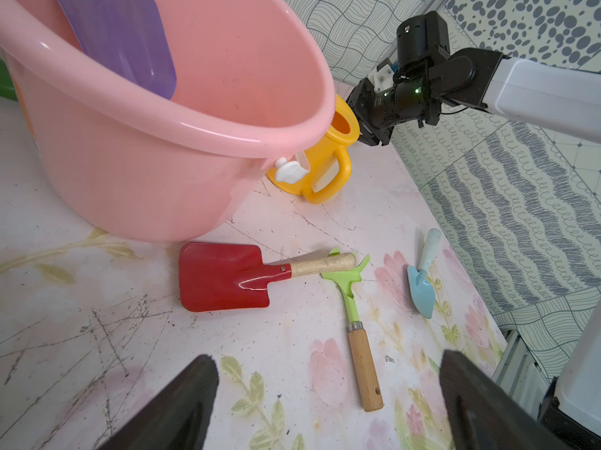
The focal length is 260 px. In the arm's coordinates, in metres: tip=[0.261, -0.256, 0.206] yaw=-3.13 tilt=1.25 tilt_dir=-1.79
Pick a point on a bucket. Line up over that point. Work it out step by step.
Bucket: pixel (154, 164)
Spot straight below the gripper: (201, 419)
Offset right in the image ≈ -0.088 m
Offset up in the image ≈ 0.096 m
Image right, in the arm's axes = (cos(yaw), sin(yaw)) = (cos(-3.13), sin(-3.13)) = (-1.000, -0.012)
Image up, in the arm's axes = (-sin(yaw), cos(yaw)) = (0.012, -1.000)
Move = offset right × image right + offset up × image up = -0.088 × (-1.000, -0.012) + 0.096 × (0.012, -1.000) = (0.089, -0.095) m
Target = tip + move = (0.261, -0.256) + (0.089, -0.095) = (0.350, -0.351) m
Distance to move = √(0.089² + (-0.095)²) = 0.130 m
Already lined up (within 0.02 m)? 0.130 ≥ 0.02, so no
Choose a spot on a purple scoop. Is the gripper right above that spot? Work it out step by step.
Purple scoop: pixel (115, 17)
Spot straight below the gripper: (201, 419)
Offset right in the image ≈ -0.165 m
Offset up in the image ≈ 0.229 m
Image right, in the arm's axes = (cos(yaw), sin(yaw)) = (cos(-3.13), sin(-3.13)) = (-1.000, -0.012)
Image up, in the arm's axes = (-sin(yaw), cos(yaw)) = (0.012, -1.000)
Move = offset right × image right + offset up × image up = -0.165 × (-1.000, -0.012) + 0.229 × (0.012, -1.000) = (0.168, -0.227) m
Target = tip + move = (0.261, -0.256) + (0.168, -0.227) = (0.429, -0.483) m
Distance to move = √(0.168² + (-0.227)²) = 0.282 m
Lined up (within 0.02 m)? 0.282 ≥ 0.02, so no
